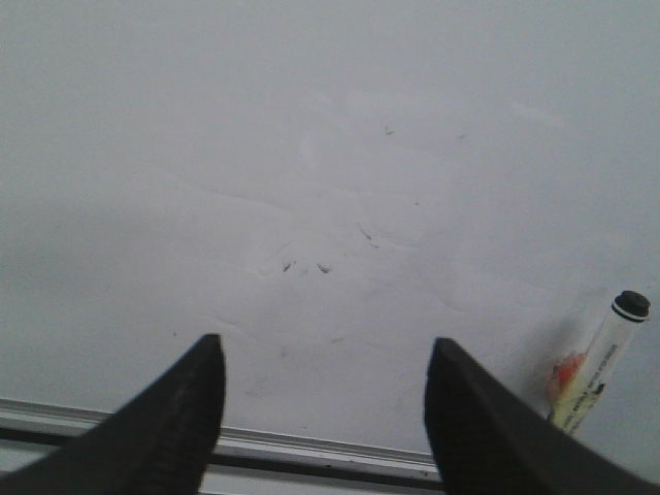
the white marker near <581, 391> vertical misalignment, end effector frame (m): down by 0.101
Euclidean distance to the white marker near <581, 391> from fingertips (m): 0.204
